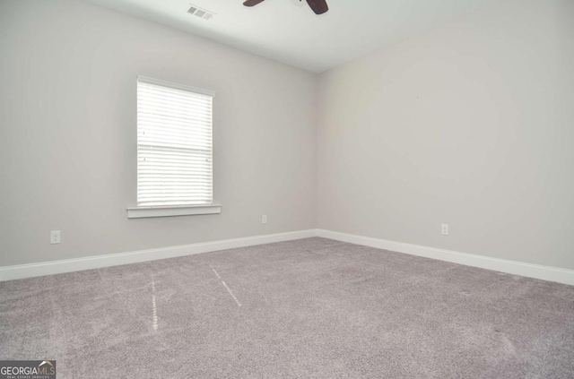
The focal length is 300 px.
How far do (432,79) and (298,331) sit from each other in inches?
126

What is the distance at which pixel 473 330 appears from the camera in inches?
68.4

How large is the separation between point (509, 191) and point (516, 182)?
0.10m

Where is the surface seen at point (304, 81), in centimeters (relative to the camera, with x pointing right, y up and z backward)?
(28, 176, -479)

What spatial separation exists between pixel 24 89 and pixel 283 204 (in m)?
3.20

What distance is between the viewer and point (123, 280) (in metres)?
2.61

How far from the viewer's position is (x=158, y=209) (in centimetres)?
334

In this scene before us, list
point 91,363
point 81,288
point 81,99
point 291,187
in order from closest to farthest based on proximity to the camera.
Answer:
1. point 91,363
2. point 81,288
3. point 81,99
4. point 291,187

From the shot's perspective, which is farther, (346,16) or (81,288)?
(346,16)

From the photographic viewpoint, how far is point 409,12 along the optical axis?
3.13m

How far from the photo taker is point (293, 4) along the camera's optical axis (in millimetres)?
3004

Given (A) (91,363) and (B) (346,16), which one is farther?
(B) (346,16)

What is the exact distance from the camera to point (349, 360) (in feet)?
4.68

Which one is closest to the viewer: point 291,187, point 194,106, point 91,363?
point 91,363

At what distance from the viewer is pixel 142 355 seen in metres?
1.46

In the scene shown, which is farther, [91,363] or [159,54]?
[159,54]

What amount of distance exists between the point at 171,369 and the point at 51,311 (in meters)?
1.21

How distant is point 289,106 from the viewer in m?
4.59

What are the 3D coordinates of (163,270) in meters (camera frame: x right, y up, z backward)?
(-1.23, -0.81, -2.96)

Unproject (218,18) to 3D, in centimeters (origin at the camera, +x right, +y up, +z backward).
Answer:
(-75, 187, -323)

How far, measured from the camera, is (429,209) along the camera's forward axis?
353 cm

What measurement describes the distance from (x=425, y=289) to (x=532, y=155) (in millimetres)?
1654

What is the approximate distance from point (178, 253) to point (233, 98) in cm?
212
